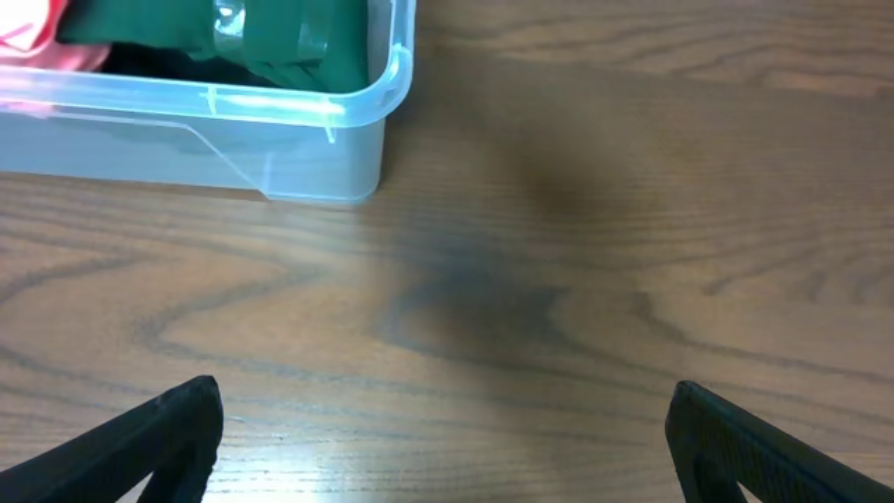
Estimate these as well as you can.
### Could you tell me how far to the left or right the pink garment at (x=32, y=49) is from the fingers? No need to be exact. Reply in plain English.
Roughly 162 mm left.

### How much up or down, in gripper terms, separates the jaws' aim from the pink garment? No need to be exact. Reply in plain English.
It's 69 mm up.

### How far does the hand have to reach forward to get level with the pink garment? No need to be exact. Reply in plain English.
About 120 mm.

